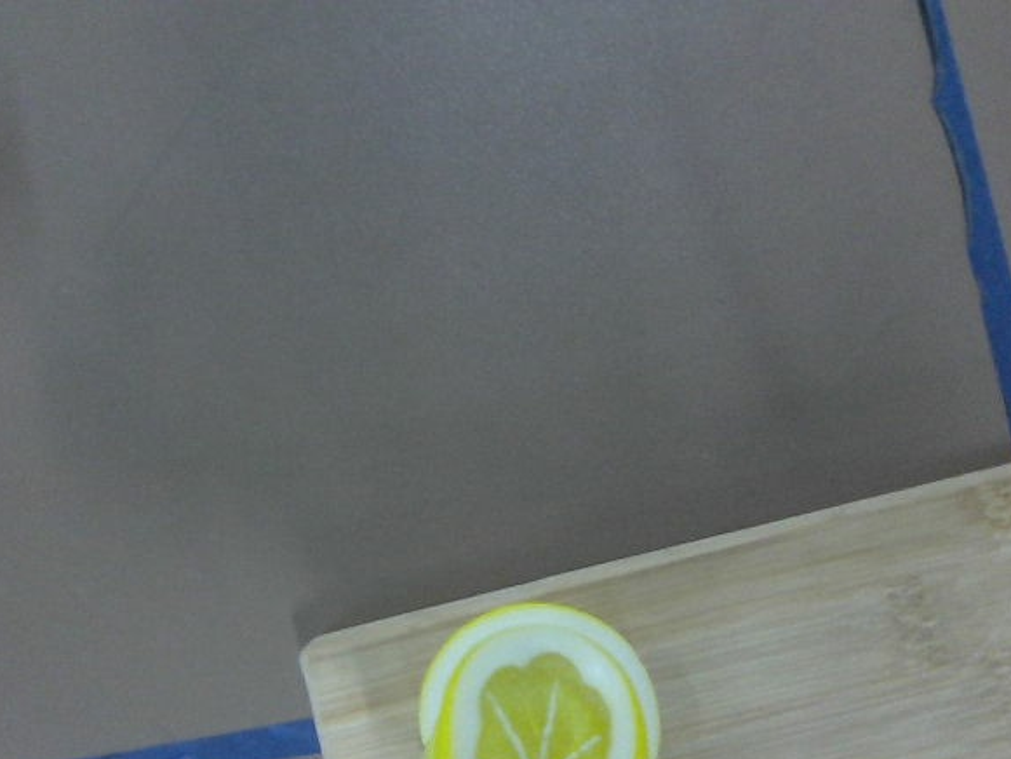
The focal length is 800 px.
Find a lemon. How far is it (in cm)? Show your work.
Location: (542, 732)
Endpoints: (418, 718), (658, 718)
Size in pixels = 658 - 418 = 240 px
Real size ≈ 5.1 cm
Depth = focal length · real size / size in pixels = 800 · 5.1 / 240 = 17.0 cm
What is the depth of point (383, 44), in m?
0.239
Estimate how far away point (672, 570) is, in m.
0.205
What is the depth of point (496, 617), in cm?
17.9
